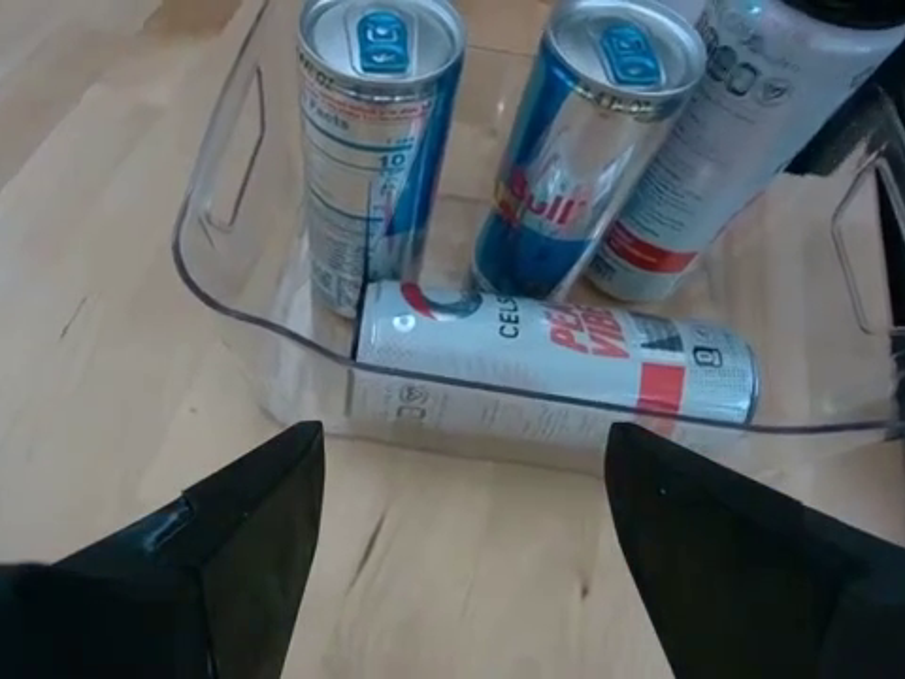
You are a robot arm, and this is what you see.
If the aim is to nudge the blue-topped can at pixel (617, 68) so it ends up further from the silver can at pixel (381, 46), should the gripper contact the blue-topped can at pixel (617, 68) on its left or right side from the camera's perspective? Answer: left
If we want the blue-topped can at pixel (617, 68) and the silver can at pixel (381, 46) less likely to touch, which way should the blue-topped can at pixel (617, 68) be nudged sideways in the picture, left or right? Answer: right
